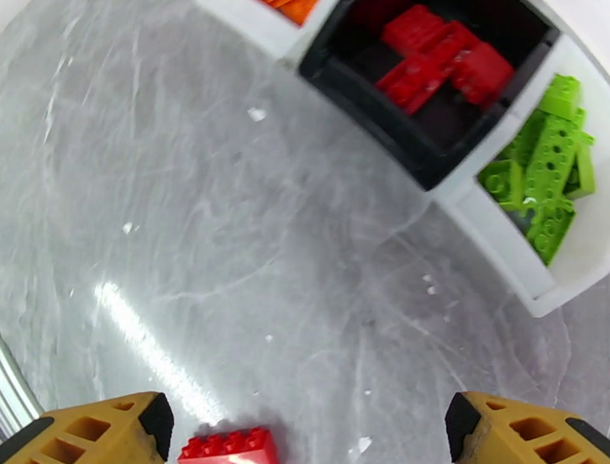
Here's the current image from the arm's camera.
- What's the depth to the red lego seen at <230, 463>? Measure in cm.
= 18.5
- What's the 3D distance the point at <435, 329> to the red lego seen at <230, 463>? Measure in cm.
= 16.6
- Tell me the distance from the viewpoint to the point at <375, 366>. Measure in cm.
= 22.5
